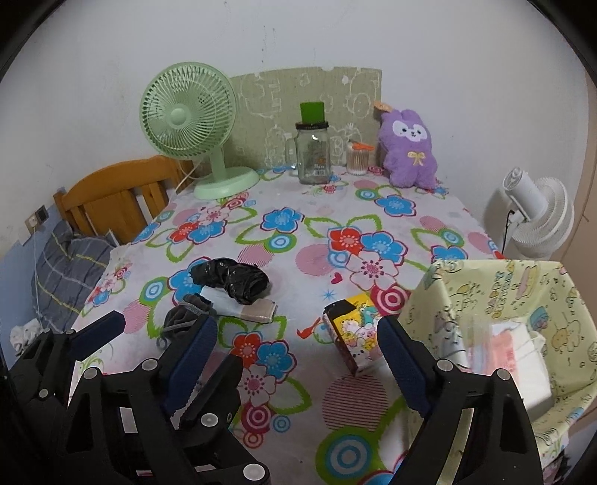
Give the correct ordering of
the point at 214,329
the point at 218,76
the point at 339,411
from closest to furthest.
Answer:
the point at 214,329 → the point at 339,411 → the point at 218,76

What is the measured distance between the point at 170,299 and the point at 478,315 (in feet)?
1.18

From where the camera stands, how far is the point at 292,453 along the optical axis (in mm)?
132

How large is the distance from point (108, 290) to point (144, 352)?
17.3 centimetres

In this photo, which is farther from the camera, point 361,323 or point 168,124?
point 168,124

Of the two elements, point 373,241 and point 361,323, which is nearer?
point 361,323

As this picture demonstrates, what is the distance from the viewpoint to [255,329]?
0.23m

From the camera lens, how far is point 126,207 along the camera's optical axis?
0.70 meters

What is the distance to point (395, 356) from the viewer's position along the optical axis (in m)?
0.09

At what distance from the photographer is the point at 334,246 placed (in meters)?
0.32

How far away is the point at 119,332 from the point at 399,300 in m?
0.28

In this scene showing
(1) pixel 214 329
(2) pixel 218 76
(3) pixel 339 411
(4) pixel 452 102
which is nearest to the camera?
(1) pixel 214 329

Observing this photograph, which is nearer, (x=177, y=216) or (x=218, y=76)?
(x=218, y=76)

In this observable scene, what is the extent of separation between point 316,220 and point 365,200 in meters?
0.12

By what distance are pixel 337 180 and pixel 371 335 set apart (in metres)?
0.41

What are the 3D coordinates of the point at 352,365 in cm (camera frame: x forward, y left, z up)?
(17.4, -4.6, -9.2)

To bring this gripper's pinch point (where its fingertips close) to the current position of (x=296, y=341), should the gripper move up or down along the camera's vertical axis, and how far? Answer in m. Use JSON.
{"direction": "down", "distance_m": 0.048}

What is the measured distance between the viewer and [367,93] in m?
0.46

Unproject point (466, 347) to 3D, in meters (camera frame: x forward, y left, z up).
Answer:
(0.134, -0.133, -0.072)

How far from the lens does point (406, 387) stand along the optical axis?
0.07 meters

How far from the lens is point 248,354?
20.7 centimetres

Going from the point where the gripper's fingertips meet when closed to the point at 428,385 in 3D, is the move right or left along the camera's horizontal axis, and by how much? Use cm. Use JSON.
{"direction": "right", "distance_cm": 4.5}

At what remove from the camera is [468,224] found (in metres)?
0.34

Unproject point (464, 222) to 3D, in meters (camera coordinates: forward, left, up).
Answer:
(0.350, -0.319, 0.064)

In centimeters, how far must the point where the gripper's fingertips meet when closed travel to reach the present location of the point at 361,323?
9.5

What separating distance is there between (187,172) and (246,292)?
54.6 centimetres

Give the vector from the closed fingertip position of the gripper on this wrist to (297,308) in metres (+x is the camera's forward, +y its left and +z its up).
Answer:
(0.119, 0.000, -0.021)
